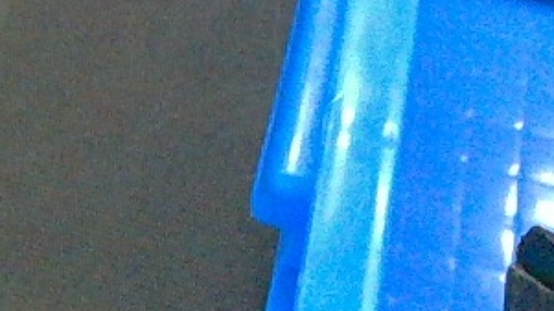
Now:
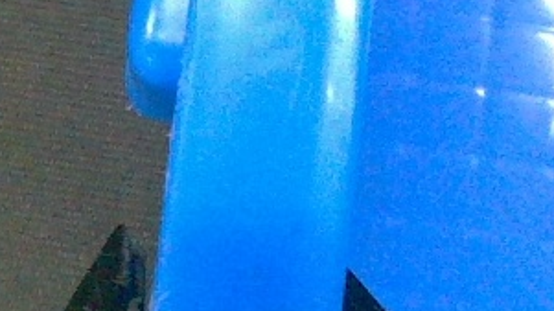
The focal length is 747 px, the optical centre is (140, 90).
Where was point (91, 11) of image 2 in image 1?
[168, 169]
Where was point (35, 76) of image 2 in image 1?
[122, 212]
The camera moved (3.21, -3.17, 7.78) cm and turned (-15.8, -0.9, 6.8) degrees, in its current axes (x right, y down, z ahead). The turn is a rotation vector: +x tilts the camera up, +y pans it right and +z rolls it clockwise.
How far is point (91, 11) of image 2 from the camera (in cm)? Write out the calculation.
In image 1: (168, 169)
Lens distortion: small
Without the rotation = (168, 169) rotated by (15.8, 0.9, -6.8) degrees = (177, -43)
Shift in x = 177 - 91 = 86 px
Pixels from centre = 177 - 140 = 37 px
Depth = (focal length * move right - pixels from centre * move ahead) / shift = (747 * 3.21 - 37 * 7.78) / 86 = (2397.87 - 287.86) / 86 = 2110.01 / 86 = 24.5 cm
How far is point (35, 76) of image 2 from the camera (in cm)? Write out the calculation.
In image 1: (122, 212)
Lens distortion: small
Without the rotation = (122, 212) rotated by (15.8, 0.9, -6.8) degrees = (136, 6)
Shift in x = 136 - 35 = 101 px
Pixels from centre = 136 - 140 = -4 px
Depth = (focal length * move right - pixels from centre * move ahead) / shift = (747 * 3.21 - (-4) * 7.78) / 101 = (2397.87 - (-31.12)) / 101 = 2428.99 / 101 = 24.0 cm
